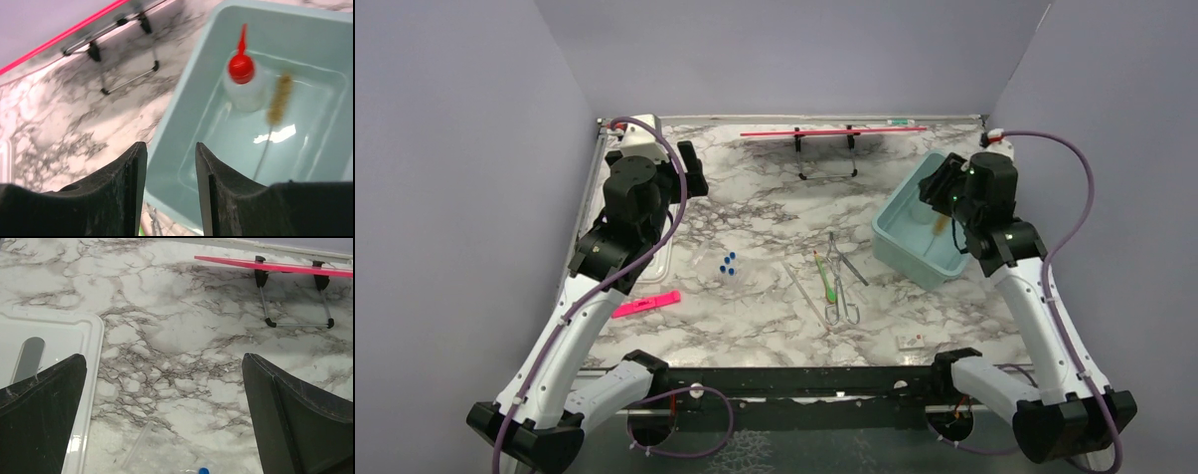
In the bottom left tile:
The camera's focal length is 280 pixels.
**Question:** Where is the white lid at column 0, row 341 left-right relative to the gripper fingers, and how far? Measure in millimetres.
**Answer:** 288 mm left.

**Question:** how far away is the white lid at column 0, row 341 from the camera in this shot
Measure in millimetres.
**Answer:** Roughly 459 mm.

